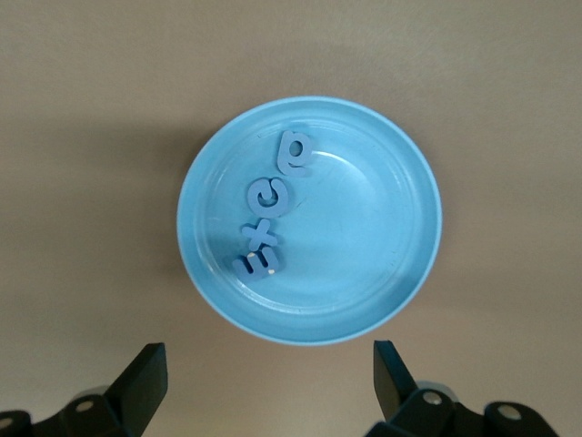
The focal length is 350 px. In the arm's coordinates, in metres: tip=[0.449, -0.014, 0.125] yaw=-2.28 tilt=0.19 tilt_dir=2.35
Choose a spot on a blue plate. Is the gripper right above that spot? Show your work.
Blue plate: at (400, 173)
Going straight down, the gripper lands at: (280, 245)
Gap right in the picture: about 0.092 m
Gap up in the picture: about 0.059 m
Picture right, in the arm's axes = (cos(yaw), sin(yaw)) = (cos(-2.28), sin(-2.28)) = (-0.651, -0.759)
Picture up, in the arm's axes = (-sin(yaw), cos(yaw)) = (0.759, -0.651)
Move = gap right * picture right + gap up * picture up = 0.092 * (-0.651, -0.759) + 0.059 * (0.759, -0.651) = (-0.015, -0.108) m
Goal = tip + move = (0.449, -0.014) + (-0.015, -0.108) = (0.434, -0.122) m
Length of the move = sqrt((-0.015)^2 + (-0.108)^2) = 0.109 m
Lined up (within 0.02 m)? 0.109 >= 0.02, so no
